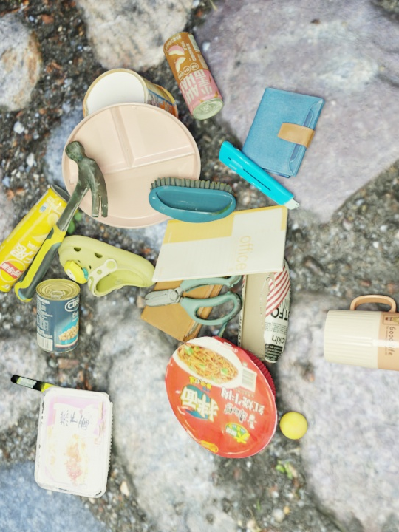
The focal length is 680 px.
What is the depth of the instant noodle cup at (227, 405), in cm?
103.8
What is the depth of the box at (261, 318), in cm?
105.8
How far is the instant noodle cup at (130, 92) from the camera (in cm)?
117.8
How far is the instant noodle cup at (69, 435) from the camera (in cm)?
116.8
